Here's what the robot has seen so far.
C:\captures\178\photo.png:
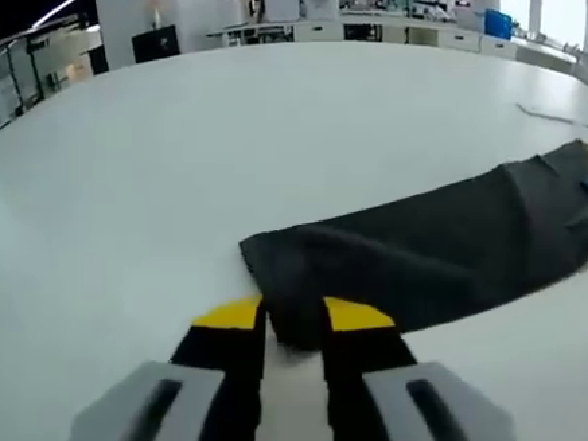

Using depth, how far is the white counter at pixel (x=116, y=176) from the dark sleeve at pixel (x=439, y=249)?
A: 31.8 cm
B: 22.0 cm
A
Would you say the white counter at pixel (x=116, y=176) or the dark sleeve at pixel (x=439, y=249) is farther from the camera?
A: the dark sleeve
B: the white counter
B
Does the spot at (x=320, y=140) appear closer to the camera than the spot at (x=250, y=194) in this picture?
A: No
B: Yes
A
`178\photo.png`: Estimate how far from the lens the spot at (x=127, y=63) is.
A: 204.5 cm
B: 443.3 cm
A
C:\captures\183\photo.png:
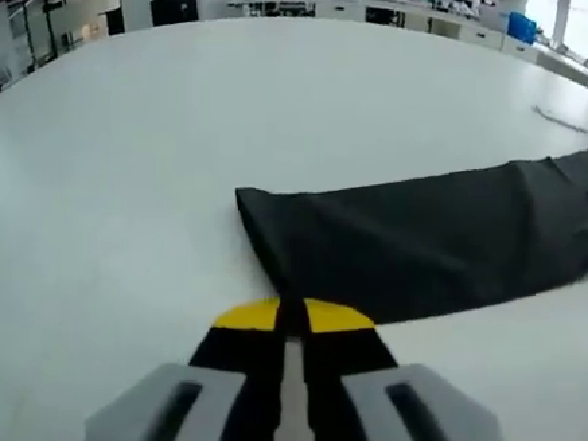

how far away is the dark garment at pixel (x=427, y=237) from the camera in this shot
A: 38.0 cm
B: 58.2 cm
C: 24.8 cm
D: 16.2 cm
D
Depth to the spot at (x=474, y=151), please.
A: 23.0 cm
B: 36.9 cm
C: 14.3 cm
A
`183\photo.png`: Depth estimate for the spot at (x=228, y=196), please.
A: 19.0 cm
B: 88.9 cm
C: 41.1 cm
A
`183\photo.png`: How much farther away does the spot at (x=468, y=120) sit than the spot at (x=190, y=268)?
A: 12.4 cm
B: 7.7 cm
A
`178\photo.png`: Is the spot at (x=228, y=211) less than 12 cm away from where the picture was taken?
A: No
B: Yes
A
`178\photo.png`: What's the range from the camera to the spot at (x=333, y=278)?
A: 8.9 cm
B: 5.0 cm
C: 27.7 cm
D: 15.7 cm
D
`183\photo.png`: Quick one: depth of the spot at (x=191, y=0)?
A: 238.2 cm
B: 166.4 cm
B
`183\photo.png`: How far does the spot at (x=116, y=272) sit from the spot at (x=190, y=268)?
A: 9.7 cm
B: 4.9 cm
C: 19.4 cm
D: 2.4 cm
B
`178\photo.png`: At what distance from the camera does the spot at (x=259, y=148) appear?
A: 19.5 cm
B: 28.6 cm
B
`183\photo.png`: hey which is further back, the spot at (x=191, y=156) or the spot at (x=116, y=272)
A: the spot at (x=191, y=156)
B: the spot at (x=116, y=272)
A
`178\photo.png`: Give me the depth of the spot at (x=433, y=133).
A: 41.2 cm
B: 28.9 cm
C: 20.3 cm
B
